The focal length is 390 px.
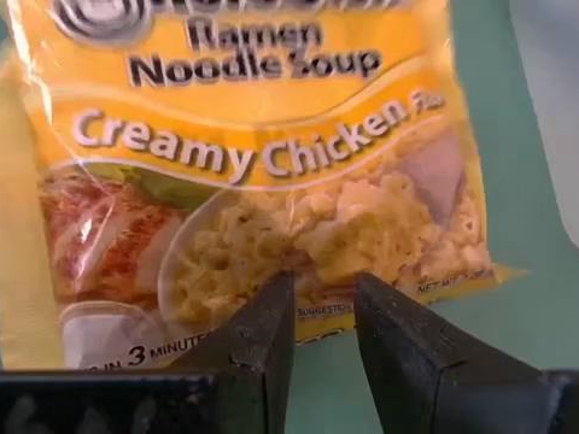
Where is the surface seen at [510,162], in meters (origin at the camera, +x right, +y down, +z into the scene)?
(0.098, -0.024, 0.171)

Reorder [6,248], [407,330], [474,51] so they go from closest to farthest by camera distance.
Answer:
[407,330], [6,248], [474,51]

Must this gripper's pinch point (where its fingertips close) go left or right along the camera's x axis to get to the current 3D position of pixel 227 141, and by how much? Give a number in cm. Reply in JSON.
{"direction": "left", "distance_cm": 2.6}

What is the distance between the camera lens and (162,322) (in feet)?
0.308

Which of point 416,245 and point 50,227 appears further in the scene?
point 416,245

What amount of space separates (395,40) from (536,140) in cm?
10.9

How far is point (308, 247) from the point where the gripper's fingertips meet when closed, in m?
0.015

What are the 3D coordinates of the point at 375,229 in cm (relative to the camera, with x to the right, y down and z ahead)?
(2.3, 0.3, 10.5)

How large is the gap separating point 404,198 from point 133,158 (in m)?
0.072

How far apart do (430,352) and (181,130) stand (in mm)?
73

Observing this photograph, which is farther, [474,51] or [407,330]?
[474,51]

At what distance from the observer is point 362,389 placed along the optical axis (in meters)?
0.129

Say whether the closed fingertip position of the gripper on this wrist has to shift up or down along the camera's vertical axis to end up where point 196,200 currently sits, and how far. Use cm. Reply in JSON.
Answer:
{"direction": "up", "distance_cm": 2.4}

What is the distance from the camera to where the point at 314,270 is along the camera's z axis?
0.103 meters

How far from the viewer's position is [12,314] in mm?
92

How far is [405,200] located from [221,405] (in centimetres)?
8.5

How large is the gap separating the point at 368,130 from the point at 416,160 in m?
0.017

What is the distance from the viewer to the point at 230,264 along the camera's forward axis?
9.8cm

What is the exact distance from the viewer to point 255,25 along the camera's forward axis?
0.102 metres

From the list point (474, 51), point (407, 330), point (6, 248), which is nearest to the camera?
point (407, 330)

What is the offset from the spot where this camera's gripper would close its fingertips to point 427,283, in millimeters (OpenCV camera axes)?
(30, -1, 3)

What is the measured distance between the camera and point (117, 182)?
91 millimetres

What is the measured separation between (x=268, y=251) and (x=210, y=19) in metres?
0.061

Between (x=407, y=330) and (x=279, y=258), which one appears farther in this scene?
(x=279, y=258)

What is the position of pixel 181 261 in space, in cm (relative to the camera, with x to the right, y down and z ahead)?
(-2.6, 1.1, 9.5)

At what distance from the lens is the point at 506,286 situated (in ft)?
0.507

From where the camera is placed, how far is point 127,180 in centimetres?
9.2
